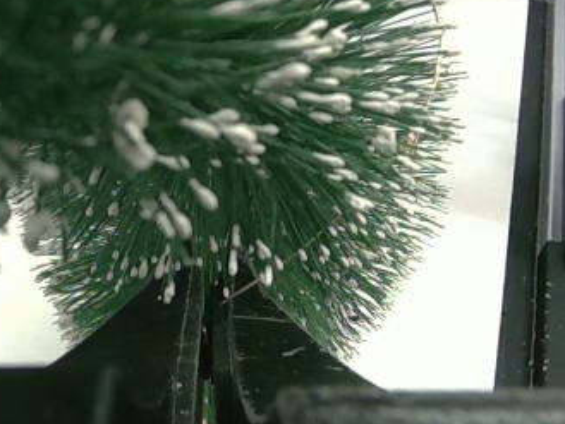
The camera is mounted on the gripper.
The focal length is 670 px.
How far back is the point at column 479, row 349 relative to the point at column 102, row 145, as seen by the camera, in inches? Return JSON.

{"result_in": 13.8}

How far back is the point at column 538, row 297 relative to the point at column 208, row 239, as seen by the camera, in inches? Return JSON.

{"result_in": 14.1}

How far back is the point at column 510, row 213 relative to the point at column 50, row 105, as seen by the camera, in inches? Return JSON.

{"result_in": 17.2}

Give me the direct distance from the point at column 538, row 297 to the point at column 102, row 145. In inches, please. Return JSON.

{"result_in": 17.2}

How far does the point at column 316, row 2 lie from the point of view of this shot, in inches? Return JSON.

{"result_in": 4.2}

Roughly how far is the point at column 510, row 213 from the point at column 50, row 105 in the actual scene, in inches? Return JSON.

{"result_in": 18.9}

